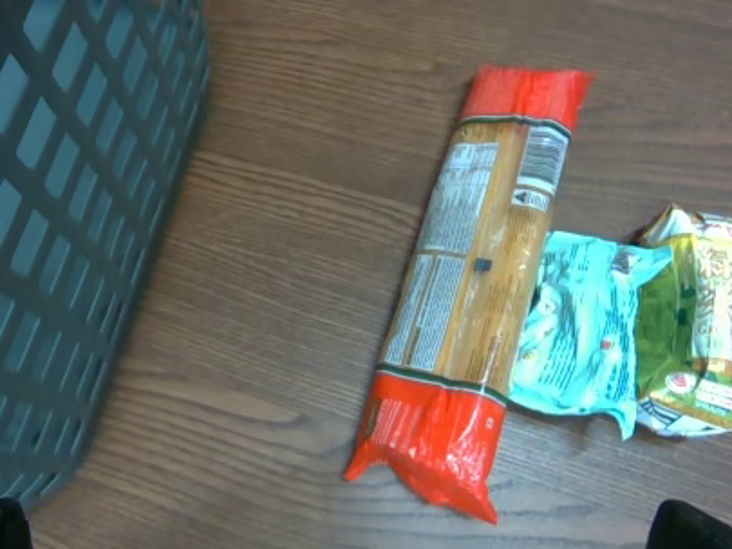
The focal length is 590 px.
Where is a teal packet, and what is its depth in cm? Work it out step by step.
Location: (572, 376)
Opposite edges: (569, 414), (608, 240)
Size in the image = sqrt((608 - 569)^2 + (414 - 240)^2) = 178 px
Actual size: about 11.0 cm
Depth = focal length * actual size / size in the image = 590 * 11.0 / 178 = 36.5 cm
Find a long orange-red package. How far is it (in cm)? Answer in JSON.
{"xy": [436, 407], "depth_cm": 32.6}
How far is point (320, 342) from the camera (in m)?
0.385
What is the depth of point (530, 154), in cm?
36.5
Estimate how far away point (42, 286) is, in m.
0.251
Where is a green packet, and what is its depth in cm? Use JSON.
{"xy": [689, 407], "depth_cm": 31.4}
